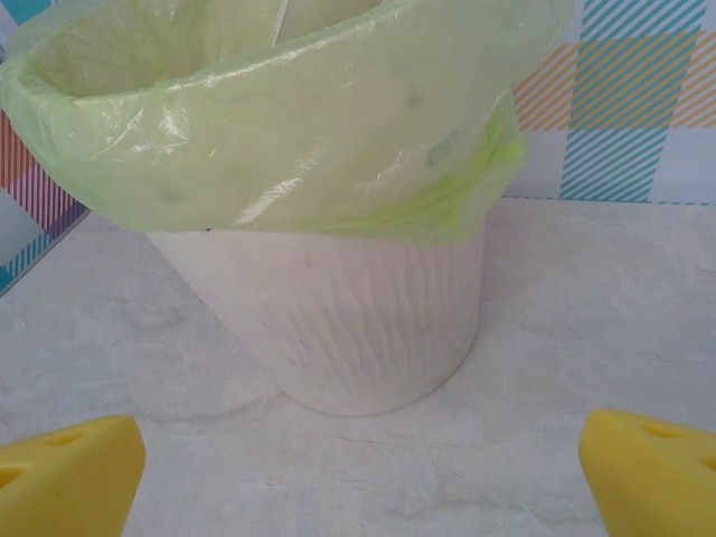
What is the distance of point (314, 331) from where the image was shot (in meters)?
0.268

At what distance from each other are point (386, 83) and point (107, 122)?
0.100 meters

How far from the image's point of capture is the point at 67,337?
525 millimetres

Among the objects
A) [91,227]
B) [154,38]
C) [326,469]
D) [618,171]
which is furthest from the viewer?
[91,227]

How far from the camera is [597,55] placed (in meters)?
0.392

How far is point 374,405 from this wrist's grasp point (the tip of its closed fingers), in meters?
0.271

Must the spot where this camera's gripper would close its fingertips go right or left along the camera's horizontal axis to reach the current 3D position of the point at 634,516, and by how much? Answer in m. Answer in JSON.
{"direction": "right", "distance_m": 0.048}

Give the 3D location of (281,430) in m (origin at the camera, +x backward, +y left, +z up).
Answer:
(-0.380, 0.062, -0.139)

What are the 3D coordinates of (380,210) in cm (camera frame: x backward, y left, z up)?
(-19.6, -1.3, 2.6)

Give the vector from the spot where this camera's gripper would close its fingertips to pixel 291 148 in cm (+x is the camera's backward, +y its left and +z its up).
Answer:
(-6.8, 2.4, 8.0)

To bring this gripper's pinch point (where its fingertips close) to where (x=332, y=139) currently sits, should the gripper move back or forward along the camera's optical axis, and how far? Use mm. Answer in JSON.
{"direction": "forward", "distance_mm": 69}

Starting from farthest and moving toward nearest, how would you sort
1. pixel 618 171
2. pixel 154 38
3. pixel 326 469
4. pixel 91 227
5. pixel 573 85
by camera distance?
1. pixel 91 227
2. pixel 618 171
3. pixel 573 85
4. pixel 326 469
5. pixel 154 38

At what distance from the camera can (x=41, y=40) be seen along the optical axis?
249 mm

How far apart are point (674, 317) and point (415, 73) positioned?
0.345 m

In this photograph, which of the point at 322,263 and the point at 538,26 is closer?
the point at 538,26

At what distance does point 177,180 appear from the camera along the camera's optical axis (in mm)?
164

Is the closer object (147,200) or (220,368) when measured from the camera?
(147,200)

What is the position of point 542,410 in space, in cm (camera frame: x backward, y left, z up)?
(-34.1, -14.8, -10.9)

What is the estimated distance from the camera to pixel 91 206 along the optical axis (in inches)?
7.34

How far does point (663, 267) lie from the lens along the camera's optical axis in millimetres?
403

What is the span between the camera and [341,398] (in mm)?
344

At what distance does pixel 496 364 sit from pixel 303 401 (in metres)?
0.168

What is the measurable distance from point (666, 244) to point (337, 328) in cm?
35.3

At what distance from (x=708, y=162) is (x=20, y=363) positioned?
0.776 m

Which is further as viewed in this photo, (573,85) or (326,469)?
(573,85)

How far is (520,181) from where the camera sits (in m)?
0.509

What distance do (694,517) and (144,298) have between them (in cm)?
56.7
